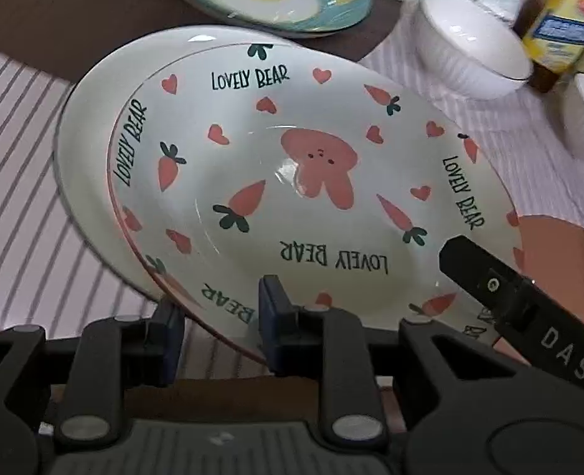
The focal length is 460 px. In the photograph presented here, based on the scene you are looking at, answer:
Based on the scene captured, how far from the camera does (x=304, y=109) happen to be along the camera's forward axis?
9.82 inches

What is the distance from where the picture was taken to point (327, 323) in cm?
10.3

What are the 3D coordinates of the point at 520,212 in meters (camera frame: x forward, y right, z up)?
(0.351, 0.191, 0.017)

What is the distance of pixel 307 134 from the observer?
24.8 centimetres

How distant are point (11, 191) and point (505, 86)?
14.83 inches

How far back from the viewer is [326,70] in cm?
25.1

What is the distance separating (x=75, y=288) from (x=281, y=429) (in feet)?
0.567

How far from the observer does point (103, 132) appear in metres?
0.216

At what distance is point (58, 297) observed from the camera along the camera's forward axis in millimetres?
200

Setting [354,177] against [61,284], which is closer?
[61,284]

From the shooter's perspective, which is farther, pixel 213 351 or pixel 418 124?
pixel 418 124

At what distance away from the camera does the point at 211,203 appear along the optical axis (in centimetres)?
20.8

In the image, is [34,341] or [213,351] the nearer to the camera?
[34,341]

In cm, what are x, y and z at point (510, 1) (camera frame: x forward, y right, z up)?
(42.8, 25.5, 25.1)

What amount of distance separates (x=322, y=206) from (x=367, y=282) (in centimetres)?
4.6

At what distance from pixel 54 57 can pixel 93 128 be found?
103 millimetres

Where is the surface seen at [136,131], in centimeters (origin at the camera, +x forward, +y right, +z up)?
(18.9, -6.7, 4.6)

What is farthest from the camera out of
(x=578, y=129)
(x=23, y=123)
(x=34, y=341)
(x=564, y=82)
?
(x=564, y=82)

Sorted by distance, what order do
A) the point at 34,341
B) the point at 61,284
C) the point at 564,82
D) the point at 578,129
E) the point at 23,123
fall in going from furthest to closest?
the point at 564,82, the point at 578,129, the point at 23,123, the point at 61,284, the point at 34,341

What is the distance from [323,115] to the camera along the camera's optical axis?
252mm

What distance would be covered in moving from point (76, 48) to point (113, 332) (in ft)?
0.857

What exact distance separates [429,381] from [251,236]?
5.48 inches

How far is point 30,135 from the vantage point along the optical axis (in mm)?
233
